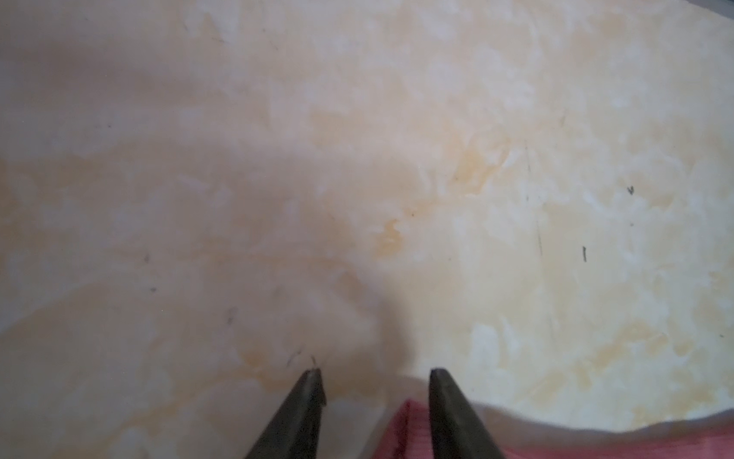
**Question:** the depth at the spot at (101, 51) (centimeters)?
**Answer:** The depth is 10.0 centimeters.

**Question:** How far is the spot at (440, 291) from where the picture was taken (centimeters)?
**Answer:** Depth: 11.5 centimeters.

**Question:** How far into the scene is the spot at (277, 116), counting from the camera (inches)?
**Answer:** About 4.4 inches from the camera.

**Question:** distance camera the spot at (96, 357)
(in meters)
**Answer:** Somewhere near 0.088 meters.

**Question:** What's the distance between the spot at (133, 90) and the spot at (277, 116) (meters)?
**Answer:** approx 0.048 meters

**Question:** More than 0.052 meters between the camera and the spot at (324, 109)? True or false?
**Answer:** true

